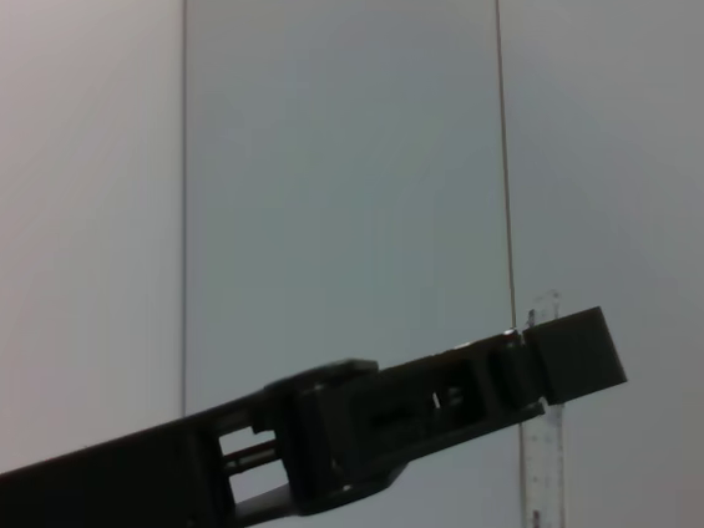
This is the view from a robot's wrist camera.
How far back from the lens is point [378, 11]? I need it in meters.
It's 0.637 meters away.

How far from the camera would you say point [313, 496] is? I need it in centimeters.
12.9 centimeters or so.

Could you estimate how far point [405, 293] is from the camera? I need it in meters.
That's 0.583 meters.

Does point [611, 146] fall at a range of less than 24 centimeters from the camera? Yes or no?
no

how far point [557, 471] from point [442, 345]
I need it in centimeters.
About 12.2 centimeters apart.

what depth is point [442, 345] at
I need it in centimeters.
55.1 centimeters.

